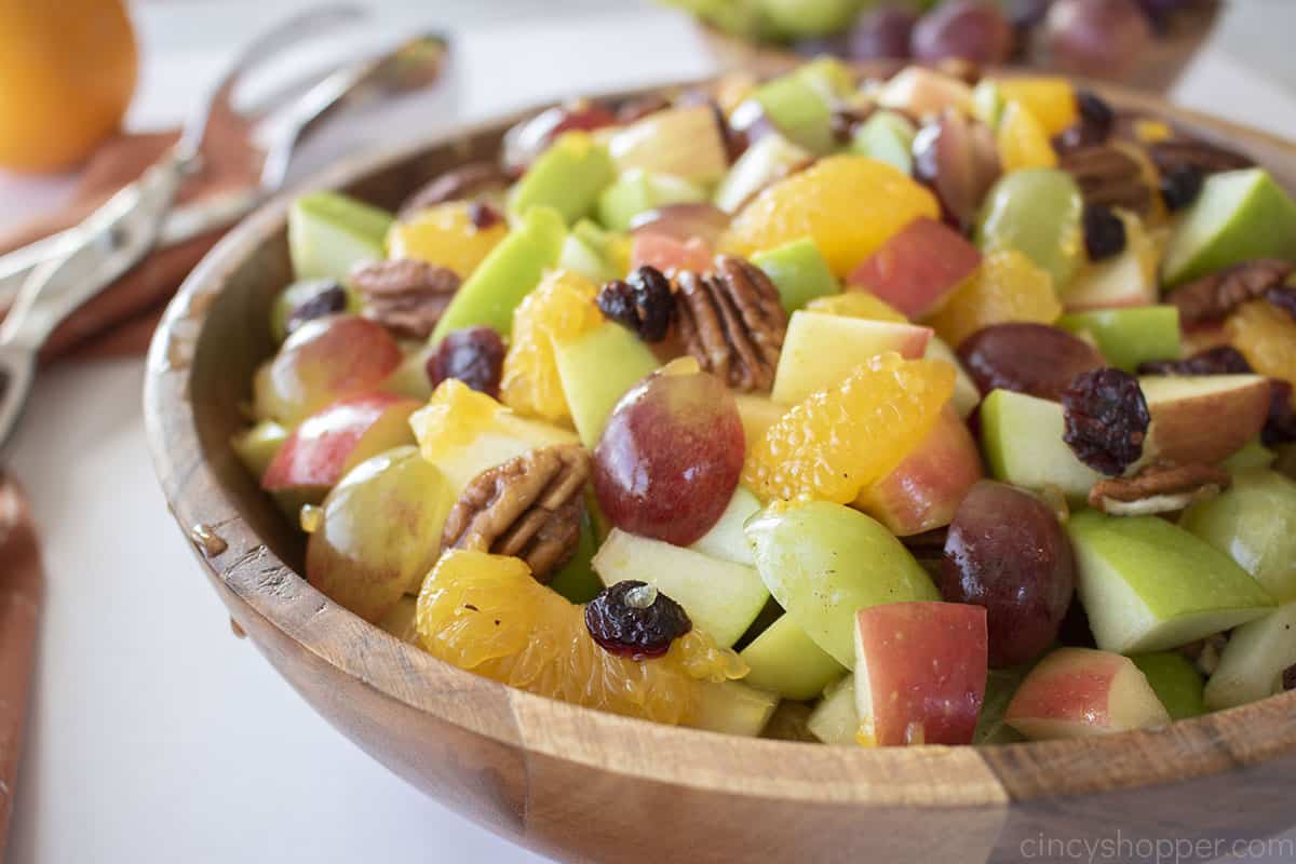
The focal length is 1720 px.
Q: Is the mandarin orange segment near (556, 643) at less than 0.09 m from the camera?
A: No
Q: What distance separates the pecan half near (525, 508) from the camera?
A: Approximately 0.225 m
Q: what depth is the green apple chunk near (1158, 583) at
A: Approximately 0.216 m
Q: How far is the red grape near (1010, 569) from where the picture was taken?
A: Approximately 0.215 m
Q: Which is further off, the halved grape near (670, 455) or the spot at pixel (1093, 235)?
A: The spot at pixel (1093, 235)
Q: What depth would a depth sensor at the camera report for the dried cranberry near (635, 619)?
A: Approximately 0.207 m
